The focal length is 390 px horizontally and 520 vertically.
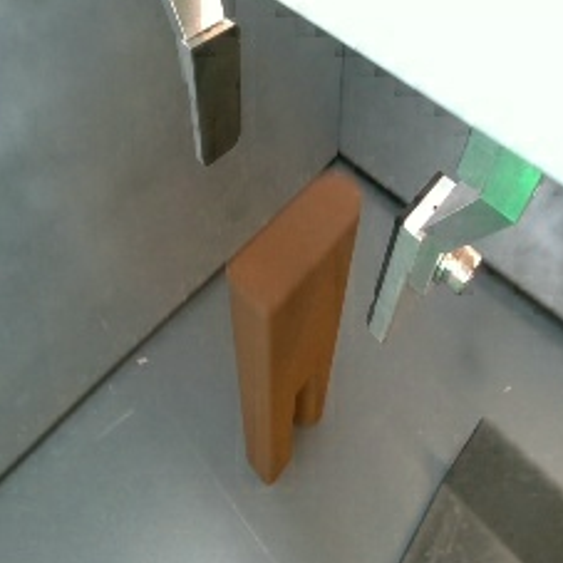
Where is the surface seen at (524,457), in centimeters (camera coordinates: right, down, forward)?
(14.3, 7.8, 22.8)

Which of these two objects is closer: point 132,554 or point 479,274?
point 132,554

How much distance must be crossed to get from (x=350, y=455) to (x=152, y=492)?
13.4 centimetres

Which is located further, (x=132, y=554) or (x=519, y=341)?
(x=519, y=341)

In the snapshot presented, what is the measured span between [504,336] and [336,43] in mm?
257

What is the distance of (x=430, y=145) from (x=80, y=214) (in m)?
0.296

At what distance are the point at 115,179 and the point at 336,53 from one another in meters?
0.238

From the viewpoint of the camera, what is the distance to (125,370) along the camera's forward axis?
11.36 inches

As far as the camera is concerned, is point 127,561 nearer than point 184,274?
Yes

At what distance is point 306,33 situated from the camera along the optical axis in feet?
1.221

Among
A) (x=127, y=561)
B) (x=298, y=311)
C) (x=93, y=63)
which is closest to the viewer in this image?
(x=298, y=311)

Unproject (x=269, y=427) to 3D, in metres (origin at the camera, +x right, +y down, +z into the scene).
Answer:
(-0.006, 0.055, 0.194)

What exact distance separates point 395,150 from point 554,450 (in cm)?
22.3

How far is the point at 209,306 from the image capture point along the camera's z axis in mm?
318

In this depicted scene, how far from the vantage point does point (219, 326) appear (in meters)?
0.309

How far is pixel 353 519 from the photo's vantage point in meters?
0.243

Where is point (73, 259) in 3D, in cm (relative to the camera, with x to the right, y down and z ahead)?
(-14.6, -1.2, 26.6)

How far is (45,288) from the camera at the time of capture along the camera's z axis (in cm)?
25.6

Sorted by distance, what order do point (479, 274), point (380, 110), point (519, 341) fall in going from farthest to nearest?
point (380, 110) > point (479, 274) > point (519, 341)

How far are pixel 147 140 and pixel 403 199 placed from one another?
230mm

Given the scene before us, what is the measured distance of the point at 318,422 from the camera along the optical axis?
0.273 meters

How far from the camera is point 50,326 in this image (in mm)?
258

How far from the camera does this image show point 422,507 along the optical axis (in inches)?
9.77
